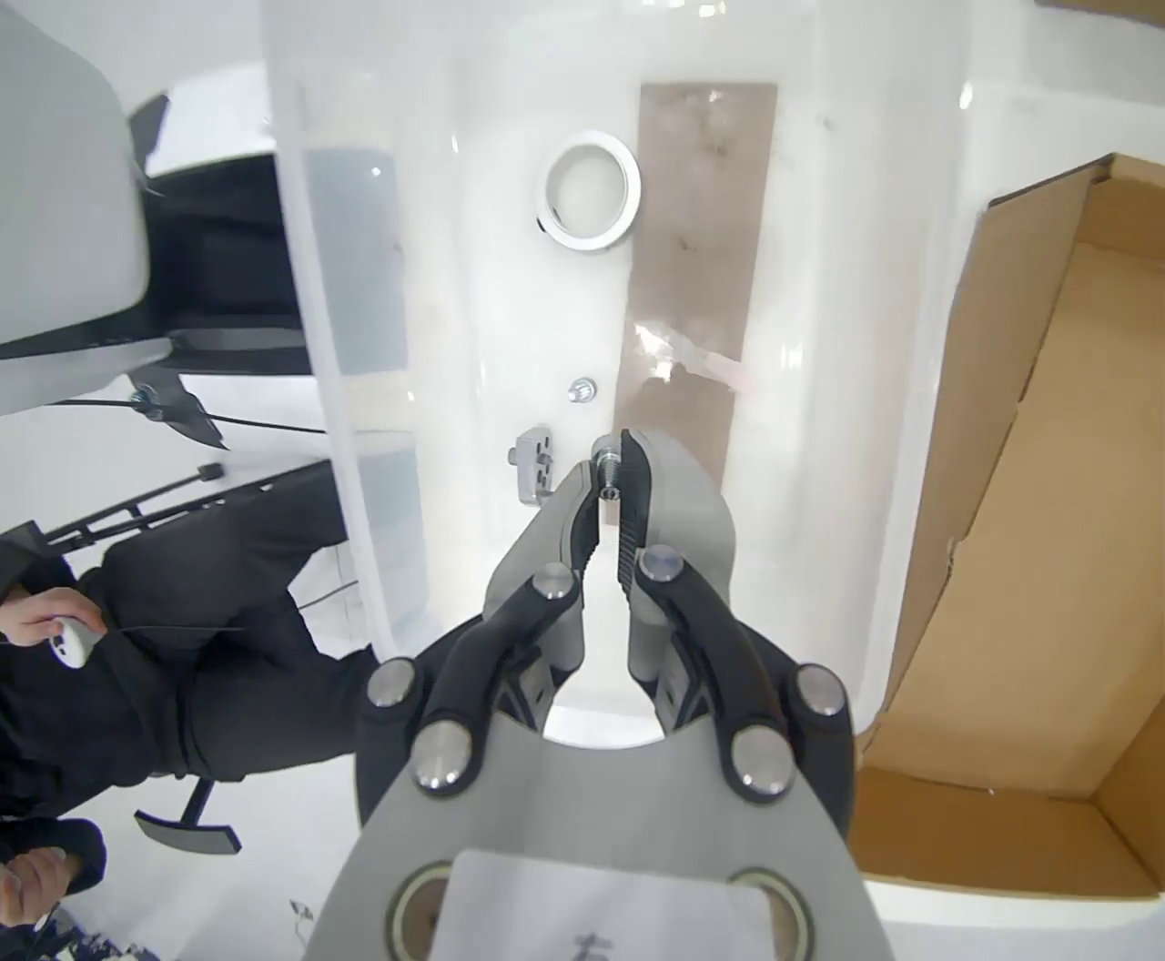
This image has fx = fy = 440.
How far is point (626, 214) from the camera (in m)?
0.193
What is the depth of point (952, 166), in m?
0.176
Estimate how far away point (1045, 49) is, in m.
0.156
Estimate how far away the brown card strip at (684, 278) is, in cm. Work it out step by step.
Real size: about 5.5 cm
Edge pixels: (631, 274), (751, 284)
Apparent size = sqrt((751 - 631)^2 + (284 - 274)^2) = 120 px
Depth = focal length * real size / apparent size = 440 * 5.5 / 120 = 20.2 cm
